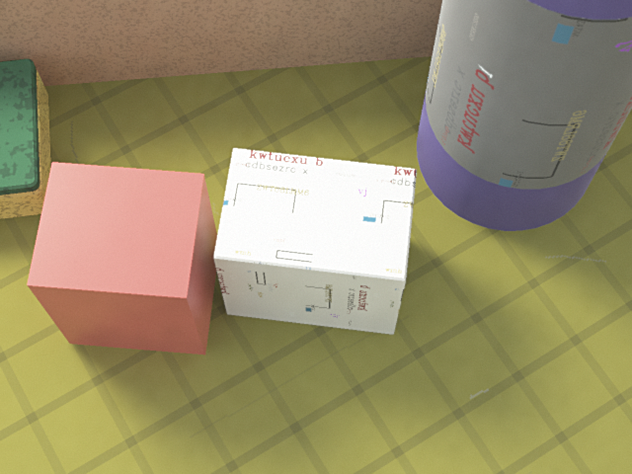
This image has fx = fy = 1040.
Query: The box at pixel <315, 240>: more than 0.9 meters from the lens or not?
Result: nope
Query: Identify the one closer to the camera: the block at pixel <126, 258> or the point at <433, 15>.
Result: the block at pixel <126, 258>
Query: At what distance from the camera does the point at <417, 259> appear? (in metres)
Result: roughly 0.426 meters
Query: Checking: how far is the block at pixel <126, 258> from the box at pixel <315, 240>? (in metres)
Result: roughly 0.065 meters
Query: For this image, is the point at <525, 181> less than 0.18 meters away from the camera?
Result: nope
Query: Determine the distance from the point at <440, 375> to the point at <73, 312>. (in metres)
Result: roughly 0.142 meters
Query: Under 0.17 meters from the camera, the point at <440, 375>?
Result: nope
